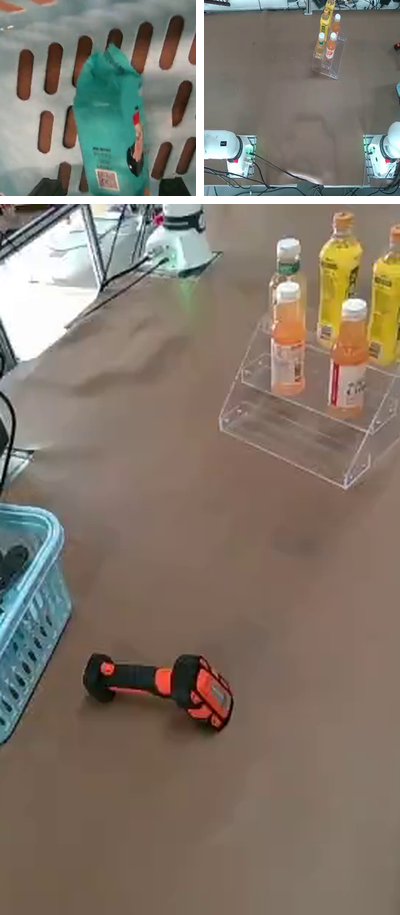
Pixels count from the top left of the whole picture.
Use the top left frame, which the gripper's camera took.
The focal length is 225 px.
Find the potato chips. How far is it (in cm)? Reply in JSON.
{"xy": [111, 138], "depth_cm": 13.4}
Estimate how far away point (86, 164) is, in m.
0.144
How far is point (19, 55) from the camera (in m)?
0.157
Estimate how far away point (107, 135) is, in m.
0.133
